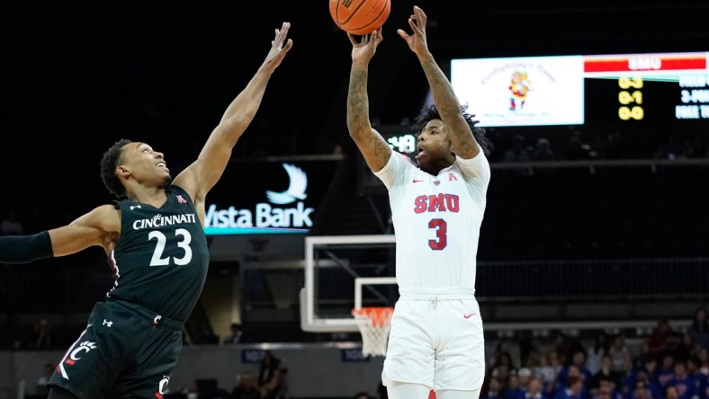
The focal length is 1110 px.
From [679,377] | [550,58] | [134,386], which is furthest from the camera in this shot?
[550,58]

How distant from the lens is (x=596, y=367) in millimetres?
16859

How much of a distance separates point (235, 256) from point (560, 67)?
7.95 metres

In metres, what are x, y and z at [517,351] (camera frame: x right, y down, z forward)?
(2.79, 2.60, 18.94)

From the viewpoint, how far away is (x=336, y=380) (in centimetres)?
1956

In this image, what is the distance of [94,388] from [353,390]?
47.4 ft

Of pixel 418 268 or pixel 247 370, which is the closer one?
pixel 418 268

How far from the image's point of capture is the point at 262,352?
1953 centimetres

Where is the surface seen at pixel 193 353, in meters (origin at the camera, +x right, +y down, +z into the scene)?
(-2.87, 2.76, 19.81)

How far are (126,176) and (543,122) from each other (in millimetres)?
13260

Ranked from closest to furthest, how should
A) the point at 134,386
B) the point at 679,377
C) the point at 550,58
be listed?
the point at 134,386 < the point at 679,377 < the point at 550,58

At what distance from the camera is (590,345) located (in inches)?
739

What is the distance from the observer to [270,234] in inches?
891

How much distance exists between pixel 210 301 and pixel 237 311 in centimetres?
84

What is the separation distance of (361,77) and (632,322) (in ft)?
46.0

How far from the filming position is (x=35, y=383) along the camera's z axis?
64.7 feet

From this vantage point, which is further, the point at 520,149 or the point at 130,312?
the point at 520,149

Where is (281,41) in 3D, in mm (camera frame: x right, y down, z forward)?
(-449, -966, 6789)

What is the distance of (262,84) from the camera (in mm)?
6594

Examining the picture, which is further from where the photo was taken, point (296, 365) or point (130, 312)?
point (296, 365)

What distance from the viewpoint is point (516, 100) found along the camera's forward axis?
18.2m

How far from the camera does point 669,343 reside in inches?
656

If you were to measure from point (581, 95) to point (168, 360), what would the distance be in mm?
13476
